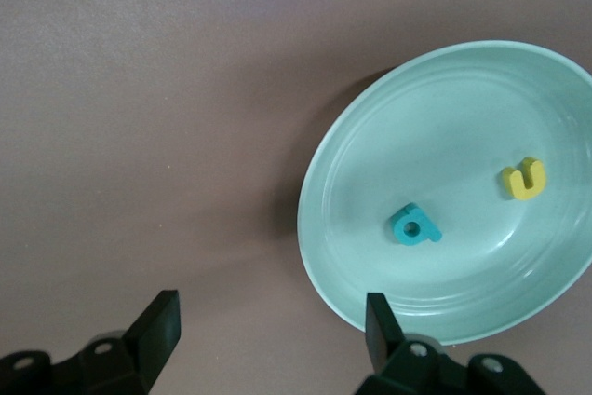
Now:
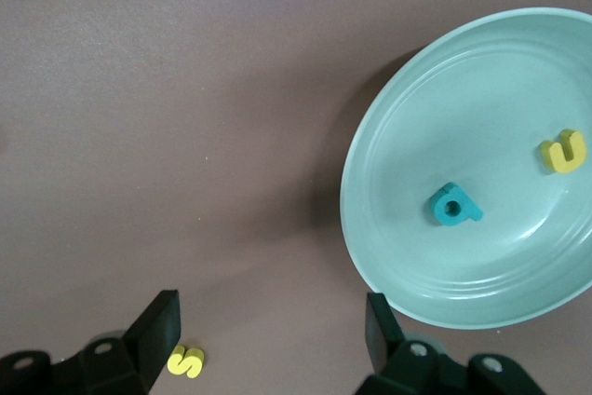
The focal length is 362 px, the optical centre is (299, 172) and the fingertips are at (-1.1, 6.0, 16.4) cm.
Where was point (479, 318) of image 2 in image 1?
[433, 334]
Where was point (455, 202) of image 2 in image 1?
[415, 223]
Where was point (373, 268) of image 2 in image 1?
[328, 280]
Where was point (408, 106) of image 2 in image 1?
[373, 126]
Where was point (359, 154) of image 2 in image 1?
[321, 169]
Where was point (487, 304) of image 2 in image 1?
[442, 321]
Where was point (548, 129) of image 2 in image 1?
[511, 156]
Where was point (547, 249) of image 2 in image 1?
[504, 270]
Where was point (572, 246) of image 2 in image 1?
[529, 269]
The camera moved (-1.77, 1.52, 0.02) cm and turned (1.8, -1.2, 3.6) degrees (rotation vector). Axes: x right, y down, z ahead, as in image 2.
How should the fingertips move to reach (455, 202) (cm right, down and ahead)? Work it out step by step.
Same point in image 1: (415, 223)
Lens distortion: small
Without the rotation = (415, 223) rotated by (-1.8, 1.2, -3.6) degrees = (427, 227)
Disparity in x = 427 − 455 = -28 px
Pixels from centre = 427 − 299 = 128 px
Depth = (focal length × move right − pixels from centre × move ahead) ÷ disparity = (362 × (-1.77) − 128 × 0.02) ÷ (-28) = (-640.74 − 2.56) ÷ (-28) = -643.3 ÷ (-28) = 23.0 cm
Right of the camera = (x − centre x) × depth ÷ focal length = (455 − 299) × 23.0 ÷ 362 = 9.9 cm
Down from the camera = (y − centre y) × depth ÷ focal length = (202 − 172) × 23.0 ÷ 362 = 1.9 cm
From the fingertips = (right, down, depth) − fingertips = (9.9, 1.9, 23.0) − (-1.1, 6.0, 16.4) = (11.0, -4.1, 6.6) cm
Between the fingers? no
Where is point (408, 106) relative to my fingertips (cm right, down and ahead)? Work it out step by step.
Same point in image 1: (373, 126)
Lens distortion: small
Without the rotation = (373, 126) rotated by (-1.8, 1.2, -3.6) degrees = (378, 133)
Disparity in x = 378 − 408 = -30 px
Pixels from centre = 378 − 299 = 79 px
Depth = (focal length × move right − pixels from centre × move ahead) ÷ disparity = (362 × (-1.77) − 79 × 0.02) ÷ (-30) = (-640.74 − 1.58) ÷ (-30) = -642.32 ÷ (-30) = 21.4 cm
Right of the camera = (x − centre x) × depth ÷ focal length = (408 − 299) × 21.4 ÷ 362 = 6.4 cm
Down from the camera = (y − centre y) × depth ÷ focal length = (106 − 172) × 21.4 ÷ 362 = -3.9 cm
From the fingertips = (right, down, depth) − fingertips = (6.4, -3.9, 21.4) − (-1.1, 6.0, 16.4) = (7.5, -9.9, 5.0) cm
Between the fingers? no
